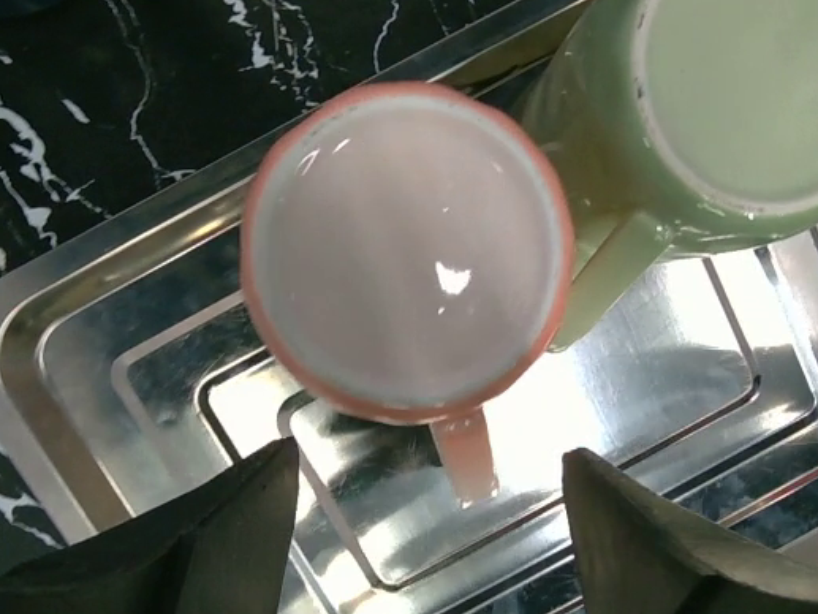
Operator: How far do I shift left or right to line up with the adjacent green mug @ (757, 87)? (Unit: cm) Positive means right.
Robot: +7.5
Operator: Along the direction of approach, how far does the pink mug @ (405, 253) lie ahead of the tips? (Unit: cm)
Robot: 2.9
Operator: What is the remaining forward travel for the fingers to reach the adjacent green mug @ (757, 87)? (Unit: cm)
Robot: 6.1
